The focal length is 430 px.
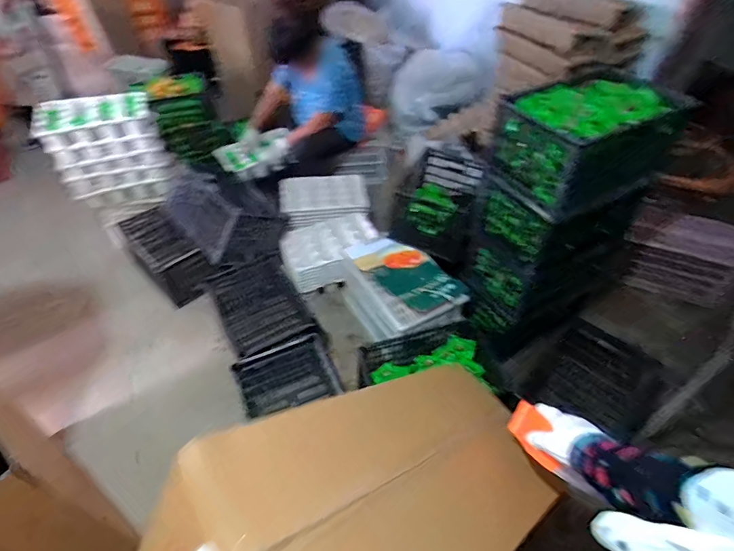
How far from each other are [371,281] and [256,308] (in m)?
0.455

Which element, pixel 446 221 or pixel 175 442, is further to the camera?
pixel 446 221

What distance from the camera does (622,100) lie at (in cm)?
125.7

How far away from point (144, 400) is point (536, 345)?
1.484 meters

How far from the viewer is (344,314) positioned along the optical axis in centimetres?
197.5

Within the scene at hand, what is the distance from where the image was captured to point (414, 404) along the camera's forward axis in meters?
0.830

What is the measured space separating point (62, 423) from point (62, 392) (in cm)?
12.1

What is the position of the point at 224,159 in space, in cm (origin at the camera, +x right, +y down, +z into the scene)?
(-74.9, -61.0, 224.6)

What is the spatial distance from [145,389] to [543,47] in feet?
7.263

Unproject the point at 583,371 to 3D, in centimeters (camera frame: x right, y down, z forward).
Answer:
(84.0, 37.2, 165.1)

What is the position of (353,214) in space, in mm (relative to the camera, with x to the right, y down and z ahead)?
(-68, -299, 2073)

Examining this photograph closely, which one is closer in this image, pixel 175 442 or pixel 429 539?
pixel 429 539

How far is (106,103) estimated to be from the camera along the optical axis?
1.833 metres

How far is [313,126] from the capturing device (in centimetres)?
220.4

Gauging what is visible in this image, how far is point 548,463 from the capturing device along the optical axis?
63.8cm

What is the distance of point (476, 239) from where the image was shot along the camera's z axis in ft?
5.201

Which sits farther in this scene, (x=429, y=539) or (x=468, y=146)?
(x=468, y=146)

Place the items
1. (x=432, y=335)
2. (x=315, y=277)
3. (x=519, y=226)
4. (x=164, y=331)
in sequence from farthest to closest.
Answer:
(x=315, y=277)
(x=164, y=331)
(x=432, y=335)
(x=519, y=226)

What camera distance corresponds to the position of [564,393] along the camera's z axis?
5.722 feet

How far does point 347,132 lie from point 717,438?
2.006 meters

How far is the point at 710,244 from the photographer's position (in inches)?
69.50

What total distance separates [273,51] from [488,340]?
212.9 centimetres

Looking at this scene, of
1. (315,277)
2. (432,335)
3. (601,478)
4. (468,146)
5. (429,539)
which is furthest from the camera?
(468,146)
